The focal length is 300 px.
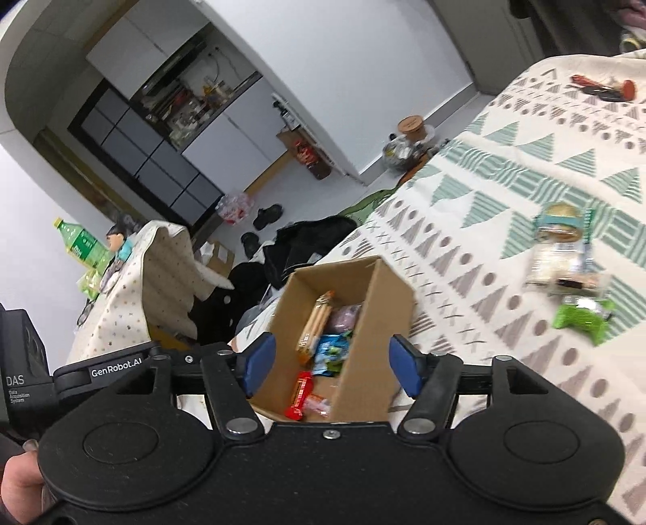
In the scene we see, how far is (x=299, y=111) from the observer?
1.329 meters

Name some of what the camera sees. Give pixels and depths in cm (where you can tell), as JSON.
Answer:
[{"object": "open cardboard box", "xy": [373, 343], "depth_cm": 29.3}, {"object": "green packet", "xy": [581, 319], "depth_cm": 20.3}, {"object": "cloth-covered table", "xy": [133, 282], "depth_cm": 50.6}, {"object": "clear-wrapped pack", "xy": [563, 246]}]

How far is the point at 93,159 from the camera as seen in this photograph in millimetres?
2175

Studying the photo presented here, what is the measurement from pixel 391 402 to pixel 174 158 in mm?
3034

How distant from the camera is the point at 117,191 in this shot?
245.3cm

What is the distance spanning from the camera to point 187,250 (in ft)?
2.789

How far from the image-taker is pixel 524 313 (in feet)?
0.880

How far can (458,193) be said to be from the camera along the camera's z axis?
17.34 inches

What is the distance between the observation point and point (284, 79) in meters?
1.126

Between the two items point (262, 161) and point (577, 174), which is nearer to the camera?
point (577, 174)

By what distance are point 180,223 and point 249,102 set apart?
4.938 ft

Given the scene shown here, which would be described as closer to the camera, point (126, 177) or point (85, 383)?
point (85, 383)

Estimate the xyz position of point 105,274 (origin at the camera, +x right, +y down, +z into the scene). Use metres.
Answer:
(-0.503, 0.019, 0.532)

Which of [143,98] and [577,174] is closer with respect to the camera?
[577,174]

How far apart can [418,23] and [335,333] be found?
1.566 m

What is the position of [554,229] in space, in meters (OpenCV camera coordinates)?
(0.260, -0.043, 0.278)

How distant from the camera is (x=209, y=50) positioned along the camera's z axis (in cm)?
210.2

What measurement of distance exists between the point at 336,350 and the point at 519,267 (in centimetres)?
24.4
